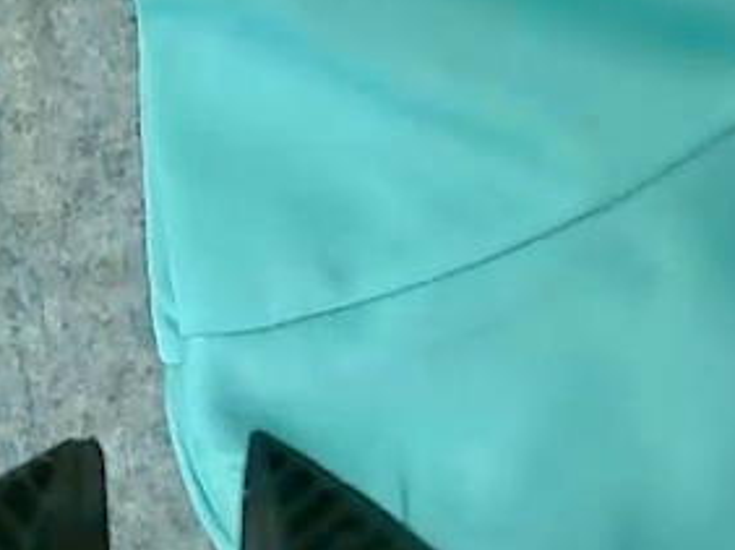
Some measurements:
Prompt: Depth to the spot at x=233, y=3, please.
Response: 7.9 inches, roughly.

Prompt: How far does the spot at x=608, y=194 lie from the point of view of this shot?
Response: Close to 8.6 inches.

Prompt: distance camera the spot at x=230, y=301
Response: About 8.3 inches.

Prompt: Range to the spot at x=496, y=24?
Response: 8.2 inches from the camera.

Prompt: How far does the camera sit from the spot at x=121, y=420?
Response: Estimated at 9.0 inches.

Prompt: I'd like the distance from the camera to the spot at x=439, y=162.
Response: It's 8.3 inches away.

